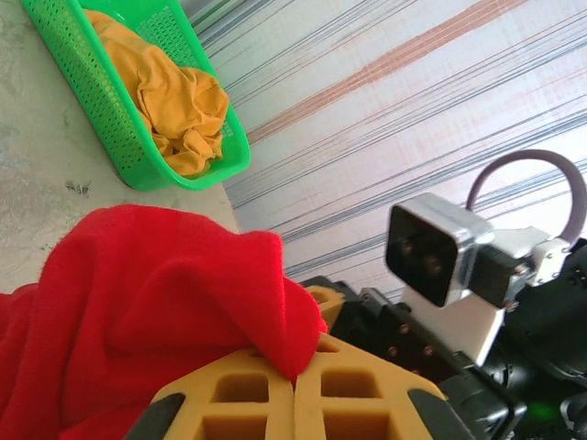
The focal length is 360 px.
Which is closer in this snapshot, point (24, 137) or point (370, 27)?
point (24, 137)

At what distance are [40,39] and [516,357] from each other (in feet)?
1.985

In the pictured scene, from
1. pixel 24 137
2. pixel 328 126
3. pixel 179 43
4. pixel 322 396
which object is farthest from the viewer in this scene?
pixel 328 126

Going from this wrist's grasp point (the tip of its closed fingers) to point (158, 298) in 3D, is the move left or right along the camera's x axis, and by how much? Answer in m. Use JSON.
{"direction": "left", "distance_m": 0.032}

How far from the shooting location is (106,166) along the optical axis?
0.478 meters

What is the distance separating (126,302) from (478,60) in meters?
0.690

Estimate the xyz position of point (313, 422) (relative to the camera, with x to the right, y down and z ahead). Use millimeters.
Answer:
(4, 32, 55)

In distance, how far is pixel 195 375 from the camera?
7.0 cm

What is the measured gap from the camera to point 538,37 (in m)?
0.569

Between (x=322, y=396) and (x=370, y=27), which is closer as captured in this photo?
(x=322, y=396)

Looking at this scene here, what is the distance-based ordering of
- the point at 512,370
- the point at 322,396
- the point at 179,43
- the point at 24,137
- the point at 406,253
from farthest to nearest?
the point at 179,43, the point at 24,137, the point at 512,370, the point at 406,253, the point at 322,396

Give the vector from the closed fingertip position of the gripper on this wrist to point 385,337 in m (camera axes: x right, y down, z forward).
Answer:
(0.051, 0.031, 0.098)

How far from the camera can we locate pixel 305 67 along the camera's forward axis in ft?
2.290

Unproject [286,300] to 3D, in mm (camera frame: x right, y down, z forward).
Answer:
(-1, 18, 77)

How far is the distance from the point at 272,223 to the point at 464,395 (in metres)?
0.643

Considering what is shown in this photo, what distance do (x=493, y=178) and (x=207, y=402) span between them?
68.6 cm

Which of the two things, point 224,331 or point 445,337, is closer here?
point 224,331

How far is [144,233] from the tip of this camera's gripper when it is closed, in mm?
51

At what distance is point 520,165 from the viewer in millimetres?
609

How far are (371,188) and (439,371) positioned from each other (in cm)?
55.7

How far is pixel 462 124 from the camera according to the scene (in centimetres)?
62.8

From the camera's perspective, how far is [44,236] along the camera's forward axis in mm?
369

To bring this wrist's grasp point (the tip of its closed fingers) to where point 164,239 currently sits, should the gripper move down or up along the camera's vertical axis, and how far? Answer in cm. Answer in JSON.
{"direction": "up", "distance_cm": 2.8}

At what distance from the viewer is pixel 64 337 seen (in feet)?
0.299

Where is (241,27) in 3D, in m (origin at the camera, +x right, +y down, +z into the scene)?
(-0.098, -0.388, 0.723)

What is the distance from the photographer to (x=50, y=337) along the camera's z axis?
0.296ft

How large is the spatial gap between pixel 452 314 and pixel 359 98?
56.6 cm
